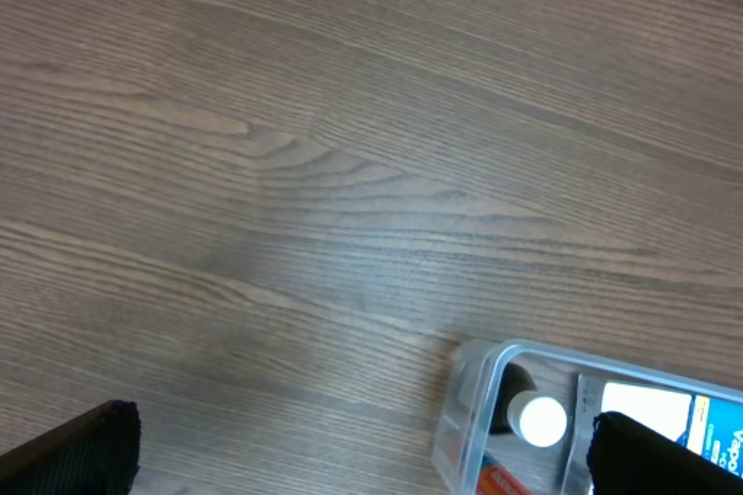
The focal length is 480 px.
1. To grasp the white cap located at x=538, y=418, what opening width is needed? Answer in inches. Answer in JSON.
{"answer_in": 1.3}
